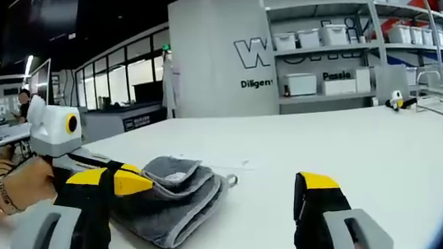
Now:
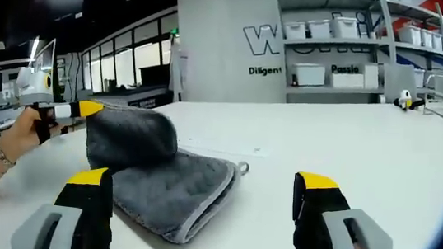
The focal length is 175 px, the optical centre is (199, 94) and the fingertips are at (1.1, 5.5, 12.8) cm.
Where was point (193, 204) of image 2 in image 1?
[181, 213]
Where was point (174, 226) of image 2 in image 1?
[163, 232]
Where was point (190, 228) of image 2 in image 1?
[178, 235]
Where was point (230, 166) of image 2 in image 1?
[217, 179]
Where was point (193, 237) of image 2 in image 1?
[181, 243]
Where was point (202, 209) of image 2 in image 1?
[189, 218]
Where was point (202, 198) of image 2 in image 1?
[189, 208]
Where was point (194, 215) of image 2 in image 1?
[181, 223]
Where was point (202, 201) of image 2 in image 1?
[189, 211]
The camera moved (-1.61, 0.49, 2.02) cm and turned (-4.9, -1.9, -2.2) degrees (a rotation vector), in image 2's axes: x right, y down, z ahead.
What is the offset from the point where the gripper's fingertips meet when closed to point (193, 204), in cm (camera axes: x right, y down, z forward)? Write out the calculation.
Same point in image 1: (181, 213)
Lens distortion: too large to triangulate
Depth ≈ 17.7 cm
Right of the camera ≈ -0.7 cm
Down from the camera ≈ 13.0 cm
Offset = (right, down, depth) - fingertips = (-0.7, 13.0, 17.7) - (1.1, 5.5, 12.8) = (-1.8, 7.5, 4.9) cm
Would the fingertips close on that exact spot? no
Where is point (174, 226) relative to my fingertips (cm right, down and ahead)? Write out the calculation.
Same point in image 1: (163, 232)
Lens distortion: too large to triangulate
Depth ≈ 14.6 cm
Right of the camera ≈ -2.6 cm
Down from the camera ≈ 14.0 cm
Offset = (right, down, depth) - fingertips = (-2.6, 14.0, 14.6) - (1.1, 5.5, 12.8) = (-3.7, 8.5, 1.8) cm
Would the fingertips close on that exact spot? no
